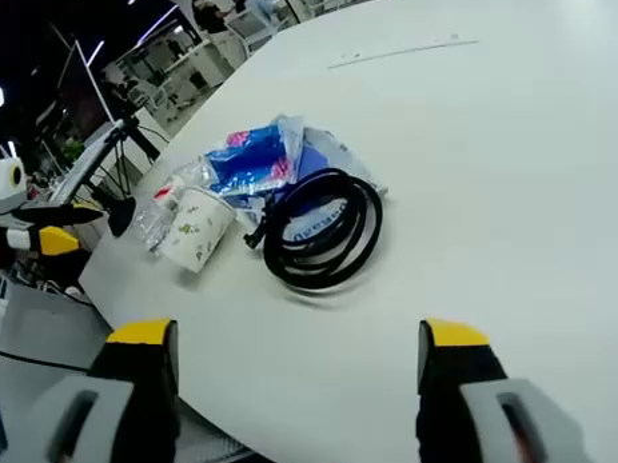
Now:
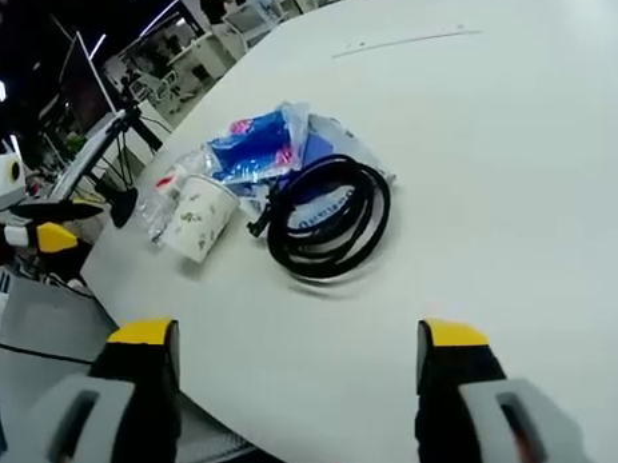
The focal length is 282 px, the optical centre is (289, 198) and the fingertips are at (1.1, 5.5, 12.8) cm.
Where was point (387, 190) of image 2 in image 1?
[379, 203]
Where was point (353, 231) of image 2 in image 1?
[346, 243]
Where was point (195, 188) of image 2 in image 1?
[193, 201]
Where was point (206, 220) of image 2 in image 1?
[203, 232]
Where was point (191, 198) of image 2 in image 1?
[189, 210]
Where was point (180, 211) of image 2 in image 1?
[178, 223]
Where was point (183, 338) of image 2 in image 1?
[181, 340]
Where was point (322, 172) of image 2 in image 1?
[316, 186]
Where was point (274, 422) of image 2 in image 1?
[273, 428]
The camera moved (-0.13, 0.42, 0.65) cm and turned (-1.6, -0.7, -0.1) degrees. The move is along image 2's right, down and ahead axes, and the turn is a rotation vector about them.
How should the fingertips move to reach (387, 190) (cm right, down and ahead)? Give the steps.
In image 1: (379, 203)
Lens distortion: small
Corrected for the turn = (379, 203) rotated by (1.6, 0.7, 0.1) degrees = (383, 195)
Disparity in y = 195 - 190 = 5 px, too small to triangulate
Depth by eye: about 20.8 cm
Right of the camera: about 7.6 cm
Down from the camera: about -0.6 cm
Offset = (right, down, depth) - fingertips = (7.6, -0.6, 20.8) - (1.1, 5.5, 12.8) = (6.5, -6.1, 8.0) cm
If I closed now, would that point be between the fingertips? no
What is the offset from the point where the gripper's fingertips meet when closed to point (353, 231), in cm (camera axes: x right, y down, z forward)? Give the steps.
In image 1: (346, 243)
Lens distortion: small
Corrected for the turn = (346, 243) rotated by (1.6, 0.7, 0.1) degrees = (349, 235)
Disparity in x = 349 - 353 = -4 px, too small to triangulate
Depth by eye: about 20.9 cm
Right of the camera = (x - centre x) * depth / focal length = (353 - 289) * 20.9 / 282 = 4.7 cm
Down from the camera = (y - centre y) * depth / focal length = (231 - 198) * 20.9 / 282 = 2.4 cm
Offset = (right, down, depth) - fingertips = (4.7, 2.4, 20.9) - (1.1, 5.5, 12.8) = (3.6, -3.1, 8.1) cm
If I closed now, would that point be between the fingertips? no
